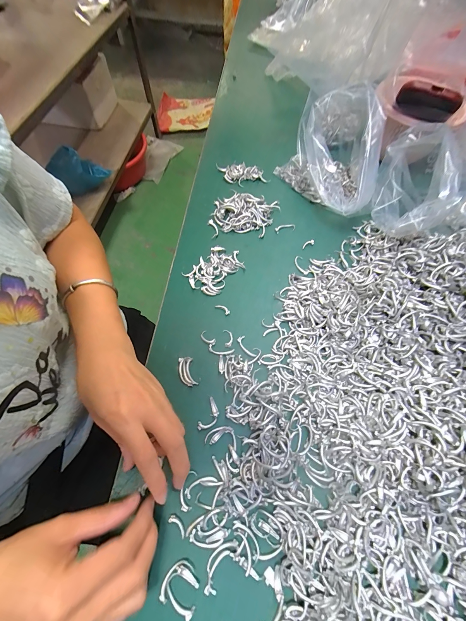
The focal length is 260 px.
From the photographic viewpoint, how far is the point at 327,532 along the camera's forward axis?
0.221m

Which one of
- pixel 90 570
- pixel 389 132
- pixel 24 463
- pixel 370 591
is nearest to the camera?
pixel 90 570

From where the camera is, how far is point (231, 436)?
0.259m

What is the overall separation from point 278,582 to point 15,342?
28.0 cm

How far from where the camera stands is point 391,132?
16.11 inches

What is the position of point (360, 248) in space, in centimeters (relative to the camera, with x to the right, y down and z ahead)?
(18.8, -9.1, 37.7)

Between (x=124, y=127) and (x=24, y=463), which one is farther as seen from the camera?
(x=124, y=127)

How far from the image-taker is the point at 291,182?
1.439 ft

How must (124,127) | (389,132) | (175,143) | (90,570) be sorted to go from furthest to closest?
(175,143) → (124,127) → (389,132) → (90,570)

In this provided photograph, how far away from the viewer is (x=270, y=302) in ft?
1.084

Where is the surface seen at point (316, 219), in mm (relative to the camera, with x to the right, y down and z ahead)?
(134, -147, 410)

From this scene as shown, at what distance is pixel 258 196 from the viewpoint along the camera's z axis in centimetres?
41.2

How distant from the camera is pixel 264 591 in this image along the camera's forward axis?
208 millimetres

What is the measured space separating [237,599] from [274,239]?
390mm

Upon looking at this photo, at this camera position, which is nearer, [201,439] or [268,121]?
[201,439]

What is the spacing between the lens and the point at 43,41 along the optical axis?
3.434ft

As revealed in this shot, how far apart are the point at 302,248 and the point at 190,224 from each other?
17.1 centimetres

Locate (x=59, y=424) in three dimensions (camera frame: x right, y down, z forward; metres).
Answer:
(-0.166, 0.109, 0.244)

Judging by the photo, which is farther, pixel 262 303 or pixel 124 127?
pixel 124 127

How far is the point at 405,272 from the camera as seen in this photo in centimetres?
32.5

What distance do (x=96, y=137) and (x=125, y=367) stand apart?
5.095 ft

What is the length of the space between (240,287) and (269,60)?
23.55 inches

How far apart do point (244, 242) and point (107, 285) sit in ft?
0.643
